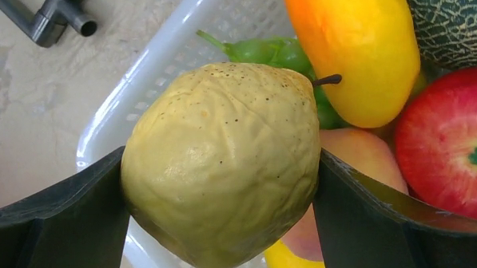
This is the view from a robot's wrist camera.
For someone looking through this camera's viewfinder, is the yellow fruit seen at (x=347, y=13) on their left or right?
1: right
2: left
1
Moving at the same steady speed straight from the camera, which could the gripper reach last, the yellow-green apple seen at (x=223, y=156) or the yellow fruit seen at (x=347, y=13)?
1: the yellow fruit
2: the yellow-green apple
1
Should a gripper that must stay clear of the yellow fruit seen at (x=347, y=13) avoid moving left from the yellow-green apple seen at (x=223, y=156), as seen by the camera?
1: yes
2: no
2
